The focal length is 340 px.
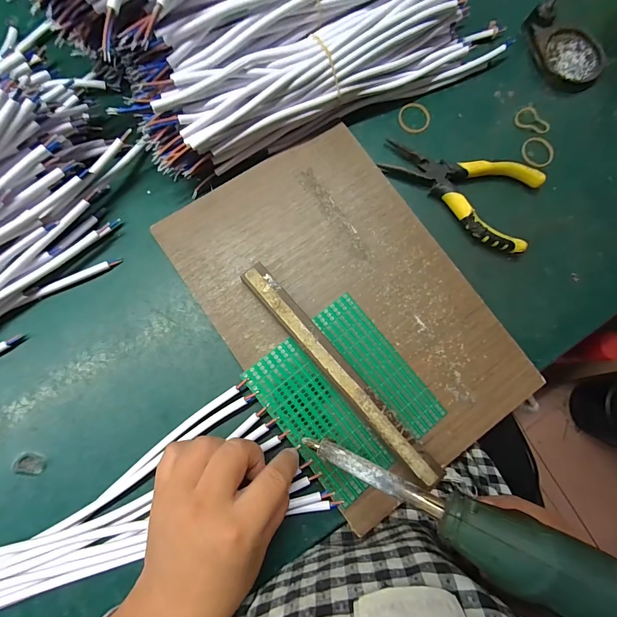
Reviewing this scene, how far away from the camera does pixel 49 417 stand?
0.258m

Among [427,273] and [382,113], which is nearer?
[427,273]

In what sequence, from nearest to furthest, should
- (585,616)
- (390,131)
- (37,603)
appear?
(585,616)
(37,603)
(390,131)

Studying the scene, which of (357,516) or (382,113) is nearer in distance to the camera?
(357,516)

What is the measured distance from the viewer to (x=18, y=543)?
0.233 m

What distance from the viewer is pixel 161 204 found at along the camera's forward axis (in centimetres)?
30.0

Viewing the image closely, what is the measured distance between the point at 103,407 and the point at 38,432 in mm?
50

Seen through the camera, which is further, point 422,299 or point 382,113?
point 382,113

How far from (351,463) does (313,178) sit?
23.5 cm

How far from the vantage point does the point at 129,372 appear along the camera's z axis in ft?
0.883

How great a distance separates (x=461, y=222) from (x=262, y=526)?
0.289 m

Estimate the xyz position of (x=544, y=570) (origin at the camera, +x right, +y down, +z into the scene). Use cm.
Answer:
(12.0, 13.3, 16.3)

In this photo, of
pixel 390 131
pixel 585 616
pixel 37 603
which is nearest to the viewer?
pixel 585 616

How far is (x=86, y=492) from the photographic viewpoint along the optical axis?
0.243 metres

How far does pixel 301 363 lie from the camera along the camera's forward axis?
0.887ft

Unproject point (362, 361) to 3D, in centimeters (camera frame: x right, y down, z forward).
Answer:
(4.5, 4.4, 27.3)

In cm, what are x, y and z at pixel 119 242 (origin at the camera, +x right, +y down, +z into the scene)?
(-16.2, -5.6, 29.1)

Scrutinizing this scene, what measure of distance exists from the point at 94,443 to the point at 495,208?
15.53 inches

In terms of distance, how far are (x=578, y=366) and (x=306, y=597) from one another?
84.5cm

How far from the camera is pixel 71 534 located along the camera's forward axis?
0.237 metres

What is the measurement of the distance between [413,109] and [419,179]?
0.259 feet

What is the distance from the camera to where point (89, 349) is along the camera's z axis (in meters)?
0.272

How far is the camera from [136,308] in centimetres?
28.2
